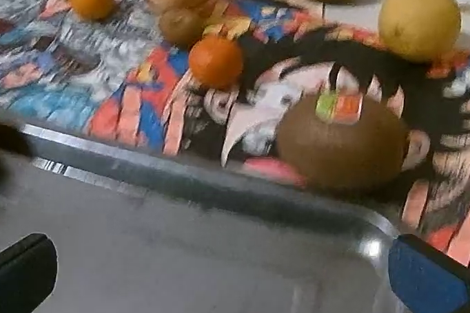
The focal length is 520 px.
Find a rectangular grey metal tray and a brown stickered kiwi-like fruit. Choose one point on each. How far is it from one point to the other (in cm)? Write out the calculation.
Rectangular grey metal tray: at (148, 261), depth ≈ 22.4 cm
Brown stickered kiwi-like fruit: at (342, 138), depth ≈ 22.6 cm
Offset across the image ≈ 10.3 cm
Depth offset = 22.6 - 22.4 = 0.2 cm
Total distance = √(offset across the image² + depth offset²) = √(10.3² + 0.2²) = 10.3 cm
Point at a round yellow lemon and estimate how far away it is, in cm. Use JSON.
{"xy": [420, 21], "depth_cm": 31.5}
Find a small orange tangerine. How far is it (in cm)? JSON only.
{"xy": [215, 61], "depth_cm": 30.8}
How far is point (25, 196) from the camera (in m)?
0.251
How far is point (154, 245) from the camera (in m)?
0.230
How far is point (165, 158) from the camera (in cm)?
25.8
